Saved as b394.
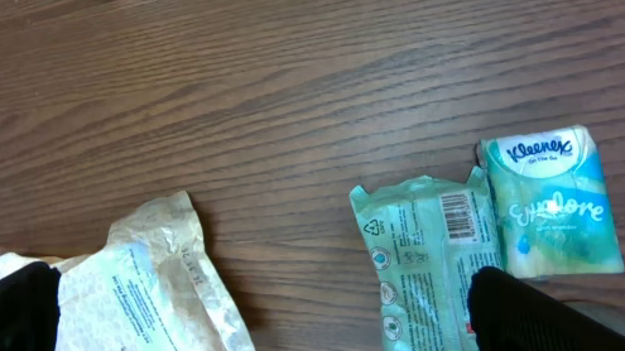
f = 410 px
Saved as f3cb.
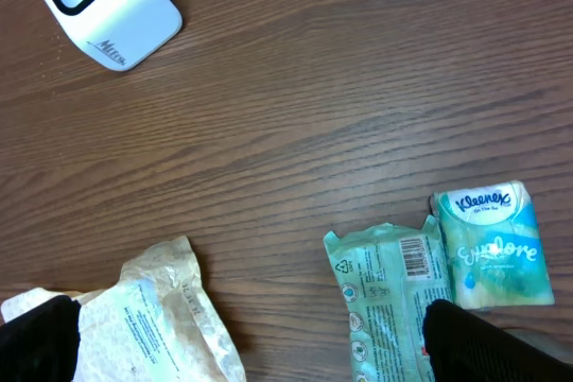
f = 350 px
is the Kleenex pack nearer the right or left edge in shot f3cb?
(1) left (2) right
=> 2
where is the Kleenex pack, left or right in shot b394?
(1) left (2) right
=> 2
